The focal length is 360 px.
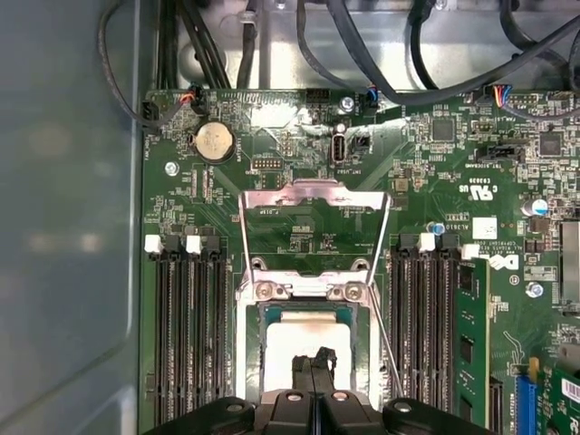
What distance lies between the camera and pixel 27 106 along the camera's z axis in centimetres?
11.6

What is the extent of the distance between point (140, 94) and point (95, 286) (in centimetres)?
10.4

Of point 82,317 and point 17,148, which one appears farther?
point 82,317

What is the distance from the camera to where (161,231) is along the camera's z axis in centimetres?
19.5

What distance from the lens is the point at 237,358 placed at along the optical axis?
191 millimetres

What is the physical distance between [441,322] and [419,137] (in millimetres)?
100

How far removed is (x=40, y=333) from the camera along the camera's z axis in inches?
4.79

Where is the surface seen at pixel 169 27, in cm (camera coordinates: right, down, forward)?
(-7.2, -11.6, 21.3)

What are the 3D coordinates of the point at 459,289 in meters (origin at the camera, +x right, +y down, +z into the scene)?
(0.087, 0.034, 0.183)

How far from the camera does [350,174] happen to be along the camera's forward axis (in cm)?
19.5

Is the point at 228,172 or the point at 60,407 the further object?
the point at 228,172

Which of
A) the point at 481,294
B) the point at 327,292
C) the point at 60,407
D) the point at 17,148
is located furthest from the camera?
the point at 327,292

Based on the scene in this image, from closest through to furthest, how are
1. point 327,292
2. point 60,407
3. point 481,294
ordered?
point 60,407
point 481,294
point 327,292

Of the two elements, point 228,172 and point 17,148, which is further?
point 228,172

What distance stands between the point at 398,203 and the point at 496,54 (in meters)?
0.110

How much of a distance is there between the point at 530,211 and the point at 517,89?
73 millimetres

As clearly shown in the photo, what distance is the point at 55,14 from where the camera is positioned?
129mm

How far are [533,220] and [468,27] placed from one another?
118mm

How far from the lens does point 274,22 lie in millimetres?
211

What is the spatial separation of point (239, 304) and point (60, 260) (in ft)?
0.290

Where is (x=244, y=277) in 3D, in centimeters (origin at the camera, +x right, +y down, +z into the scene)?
(-2.4, 3.0, 19.3)

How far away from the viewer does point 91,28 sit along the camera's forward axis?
0.151 metres

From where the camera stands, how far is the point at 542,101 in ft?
0.638
